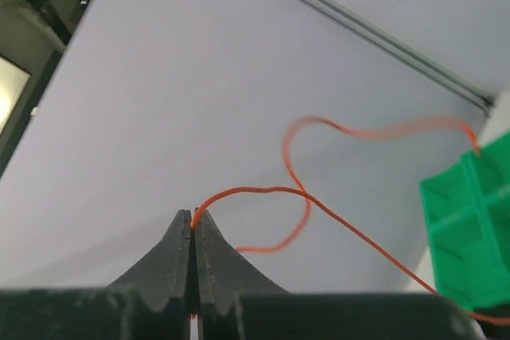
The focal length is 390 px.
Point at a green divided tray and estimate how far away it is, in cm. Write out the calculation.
Position in the image: (485, 186)
Opposite edges: (466, 153), (466, 307)
Apparent size = 307 - 153 = 154 px
Actual size: about 30.7 cm
Distance from the camera = focal length * actual size / apparent size = 390 * 30.7 / 154 = 77.7 cm
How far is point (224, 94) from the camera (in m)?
0.883
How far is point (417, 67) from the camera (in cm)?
92.7
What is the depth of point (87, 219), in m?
0.856
